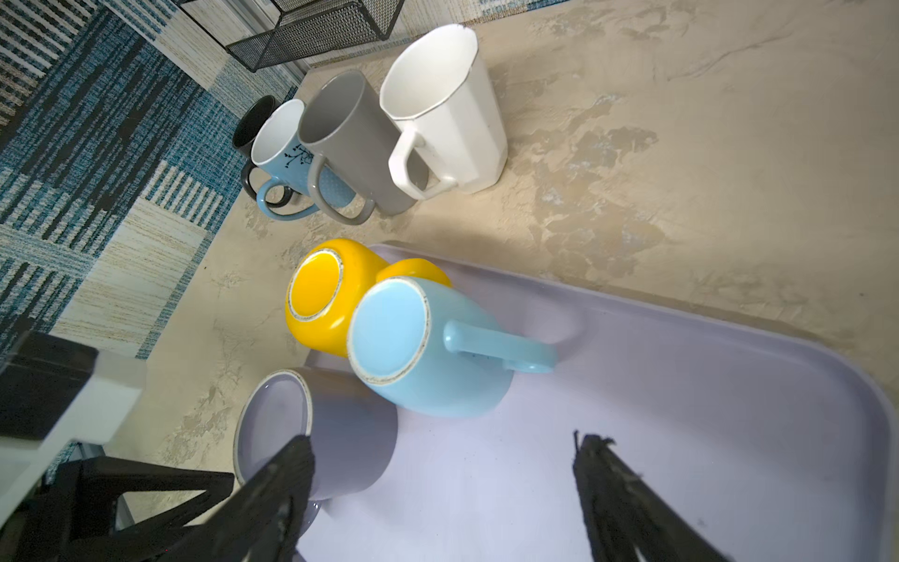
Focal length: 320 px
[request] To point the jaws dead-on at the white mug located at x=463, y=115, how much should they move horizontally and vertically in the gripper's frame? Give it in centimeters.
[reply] You'd move 1.7cm to the right and 8.2cm up.
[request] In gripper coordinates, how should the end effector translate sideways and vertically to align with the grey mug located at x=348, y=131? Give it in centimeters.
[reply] It's 7.8cm to the left and 7.0cm up in the gripper's frame.
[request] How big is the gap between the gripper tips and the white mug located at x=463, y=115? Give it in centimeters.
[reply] About 21.0cm from the white mug located at x=463, y=115.
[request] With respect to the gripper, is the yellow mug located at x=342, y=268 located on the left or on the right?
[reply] Should be left.
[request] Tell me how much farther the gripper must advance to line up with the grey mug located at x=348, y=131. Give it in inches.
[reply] About 9.0in along the axis.
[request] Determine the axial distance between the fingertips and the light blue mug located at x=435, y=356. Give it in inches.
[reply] I'd say 2.6in.
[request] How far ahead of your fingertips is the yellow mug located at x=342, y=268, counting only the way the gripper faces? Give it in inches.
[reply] 5.3in in the pointing direction.
